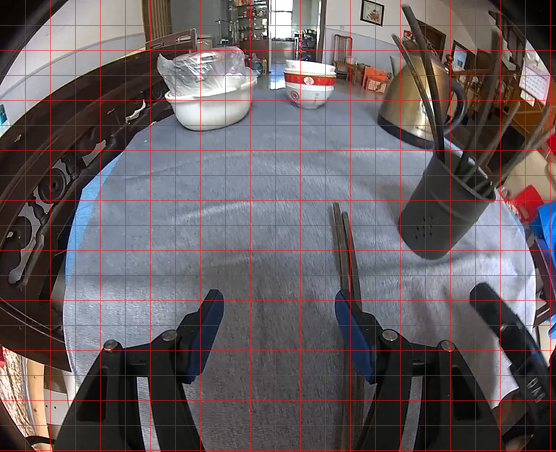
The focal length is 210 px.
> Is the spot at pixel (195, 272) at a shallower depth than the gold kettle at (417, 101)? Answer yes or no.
Yes
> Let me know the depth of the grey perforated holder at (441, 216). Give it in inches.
5.8
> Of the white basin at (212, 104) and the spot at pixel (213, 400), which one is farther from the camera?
white basin at (212, 104)
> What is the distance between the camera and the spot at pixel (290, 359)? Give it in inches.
5.4
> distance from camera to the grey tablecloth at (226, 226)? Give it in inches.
8.2
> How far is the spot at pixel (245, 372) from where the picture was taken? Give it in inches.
5.1
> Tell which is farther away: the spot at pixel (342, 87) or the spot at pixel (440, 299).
spot at pixel (342, 87)
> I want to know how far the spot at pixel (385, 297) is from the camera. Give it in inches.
6.5
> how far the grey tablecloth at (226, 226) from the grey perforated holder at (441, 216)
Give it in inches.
8.1
